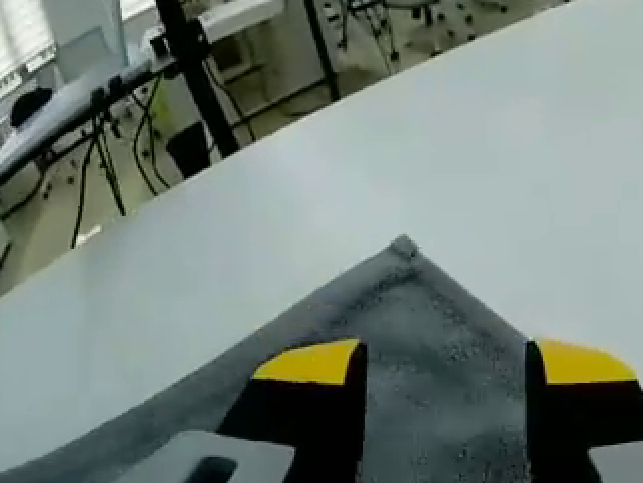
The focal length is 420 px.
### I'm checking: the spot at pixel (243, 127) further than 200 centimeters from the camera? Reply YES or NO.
YES.

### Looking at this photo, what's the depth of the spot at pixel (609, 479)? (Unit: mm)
49 millimeters.

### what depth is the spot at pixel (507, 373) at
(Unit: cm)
17 centimeters.

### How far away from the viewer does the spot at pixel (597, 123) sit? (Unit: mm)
264 millimeters.

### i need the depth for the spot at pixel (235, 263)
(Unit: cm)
30 centimeters.

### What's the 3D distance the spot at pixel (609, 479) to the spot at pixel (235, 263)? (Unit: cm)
27 centimeters.

